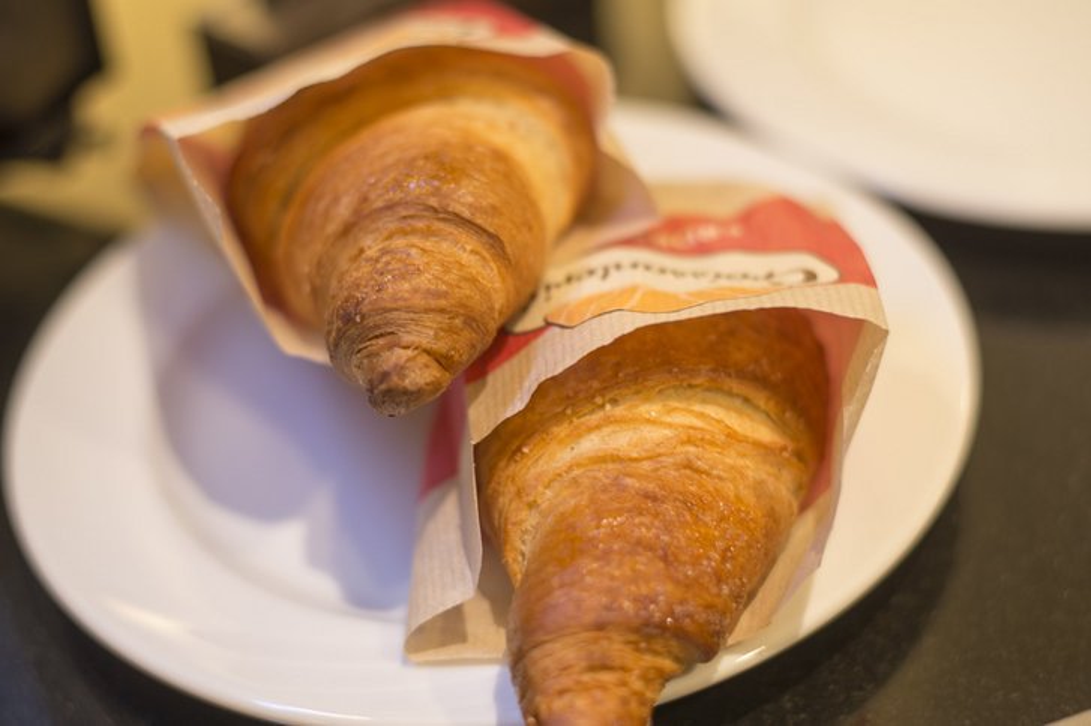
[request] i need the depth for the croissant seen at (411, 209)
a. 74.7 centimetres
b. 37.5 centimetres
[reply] b. 37.5 centimetres
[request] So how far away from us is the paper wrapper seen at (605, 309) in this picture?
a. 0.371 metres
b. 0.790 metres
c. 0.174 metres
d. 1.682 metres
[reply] a. 0.371 metres
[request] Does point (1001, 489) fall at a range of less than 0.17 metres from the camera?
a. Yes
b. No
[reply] b. No
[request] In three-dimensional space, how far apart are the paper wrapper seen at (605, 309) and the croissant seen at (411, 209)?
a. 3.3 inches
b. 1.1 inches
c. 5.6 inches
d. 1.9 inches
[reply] d. 1.9 inches
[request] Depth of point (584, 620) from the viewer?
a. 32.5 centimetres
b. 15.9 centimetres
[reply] a. 32.5 centimetres
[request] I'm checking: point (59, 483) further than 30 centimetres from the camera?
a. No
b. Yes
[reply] b. Yes
